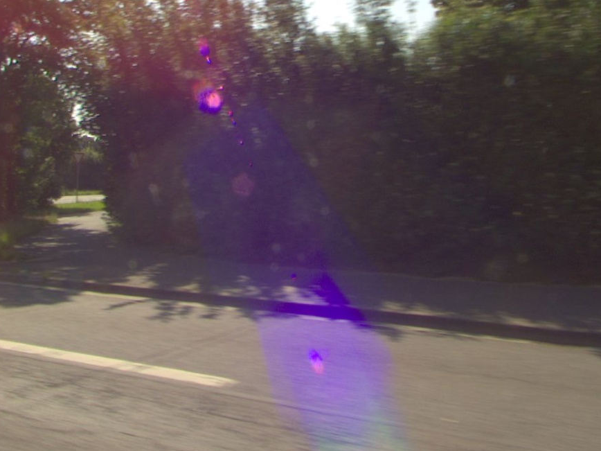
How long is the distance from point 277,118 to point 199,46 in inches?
154

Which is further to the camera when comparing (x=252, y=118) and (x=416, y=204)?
(x=252, y=118)

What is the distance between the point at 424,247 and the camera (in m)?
11.1

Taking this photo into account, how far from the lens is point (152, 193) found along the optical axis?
45.5 ft

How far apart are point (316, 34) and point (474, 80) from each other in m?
2.81

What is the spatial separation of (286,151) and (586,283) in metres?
5.06

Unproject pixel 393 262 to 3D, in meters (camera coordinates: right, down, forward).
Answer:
(1.47, 0.56, 11.02)

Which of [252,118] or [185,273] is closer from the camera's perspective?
[185,273]

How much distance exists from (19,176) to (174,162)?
13.0 m

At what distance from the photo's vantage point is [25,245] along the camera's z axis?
15894 mm

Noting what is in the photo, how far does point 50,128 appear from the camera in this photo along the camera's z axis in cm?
2457

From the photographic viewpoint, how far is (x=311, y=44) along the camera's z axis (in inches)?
452

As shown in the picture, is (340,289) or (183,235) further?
(183,235)

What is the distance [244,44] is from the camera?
453 inches

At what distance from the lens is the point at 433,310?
833cm

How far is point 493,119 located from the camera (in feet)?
32.5

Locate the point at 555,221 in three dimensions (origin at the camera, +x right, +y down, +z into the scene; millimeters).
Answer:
(3486, -71, 9604)

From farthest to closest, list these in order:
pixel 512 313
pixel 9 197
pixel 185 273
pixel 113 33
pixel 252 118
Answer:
pixel 9 197 → pixel 113 33 → pixel 252 118 → pixel 185 273 → pixel 512 313

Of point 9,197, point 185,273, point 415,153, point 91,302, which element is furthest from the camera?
point 9,197

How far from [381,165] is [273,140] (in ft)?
6.83

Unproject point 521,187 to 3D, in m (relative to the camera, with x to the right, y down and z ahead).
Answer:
(3.13, -0.53, 9.88)

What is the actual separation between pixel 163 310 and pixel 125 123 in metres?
7.86

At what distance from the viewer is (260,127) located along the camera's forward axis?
12.3 meters
